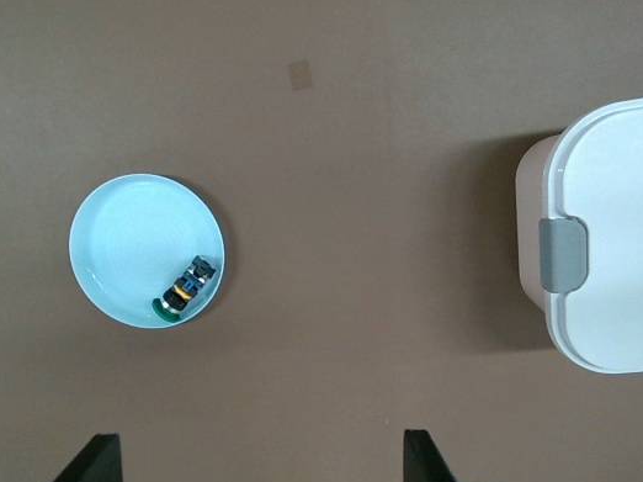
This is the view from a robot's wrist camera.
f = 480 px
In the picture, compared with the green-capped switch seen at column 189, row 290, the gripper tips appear lower.
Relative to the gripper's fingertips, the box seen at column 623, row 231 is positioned 27.9 cm right, 6.5 cm up and 23.2 cm forward.
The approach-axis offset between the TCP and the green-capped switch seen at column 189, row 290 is 38.2 cm.
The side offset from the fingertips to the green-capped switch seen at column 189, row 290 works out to 11.2 cm left.
